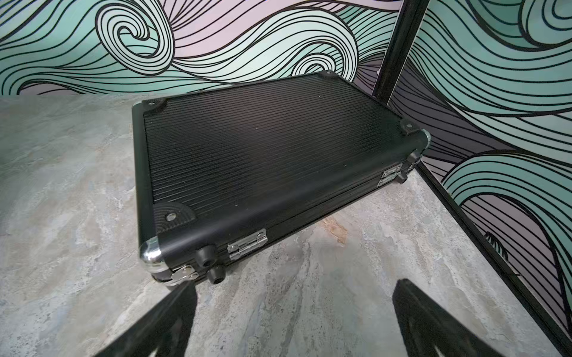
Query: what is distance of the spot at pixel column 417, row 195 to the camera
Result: Maybe 27.4 centimetres.
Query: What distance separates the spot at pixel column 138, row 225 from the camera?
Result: That's 13.8 centimetres.
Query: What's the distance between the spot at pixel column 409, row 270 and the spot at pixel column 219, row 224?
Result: 18.6 centimetres
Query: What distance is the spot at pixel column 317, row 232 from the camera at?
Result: Looks like 21.7 centimetres.
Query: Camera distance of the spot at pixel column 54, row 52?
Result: I'd say 34.2 centimetres.
